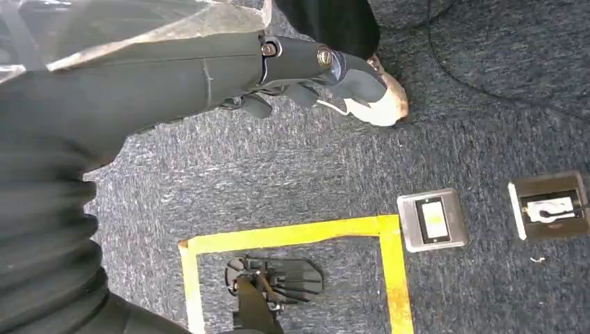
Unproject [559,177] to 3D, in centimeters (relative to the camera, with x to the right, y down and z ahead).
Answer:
(47.4, 1.5, 53.9)

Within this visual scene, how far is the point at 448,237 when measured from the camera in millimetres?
584

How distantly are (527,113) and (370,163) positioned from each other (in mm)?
303

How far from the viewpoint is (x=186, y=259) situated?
0.74 meters

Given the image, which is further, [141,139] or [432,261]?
[141,139]

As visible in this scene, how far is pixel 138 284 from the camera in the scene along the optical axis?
0.78 m

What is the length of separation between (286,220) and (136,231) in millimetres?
415

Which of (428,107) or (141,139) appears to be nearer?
(428,107)

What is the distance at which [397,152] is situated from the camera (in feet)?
2.01

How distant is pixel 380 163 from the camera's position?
62.3 cm

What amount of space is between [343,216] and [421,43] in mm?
394

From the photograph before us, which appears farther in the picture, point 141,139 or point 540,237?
point 141,139

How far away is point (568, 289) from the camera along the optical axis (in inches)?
21.09

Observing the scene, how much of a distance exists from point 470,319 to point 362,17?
588 mm

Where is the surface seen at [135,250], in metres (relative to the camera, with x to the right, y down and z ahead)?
(-0.434, 0.217, 0.779)

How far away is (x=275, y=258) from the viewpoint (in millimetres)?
673

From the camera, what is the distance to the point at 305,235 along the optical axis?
66.1 centimetres

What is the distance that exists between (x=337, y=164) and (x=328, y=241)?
6.64 inches

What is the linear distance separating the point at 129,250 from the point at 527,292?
0.91 m

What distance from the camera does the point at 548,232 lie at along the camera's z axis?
54.2 centimetres

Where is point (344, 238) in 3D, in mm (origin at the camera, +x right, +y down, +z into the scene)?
(95, 149, 638)
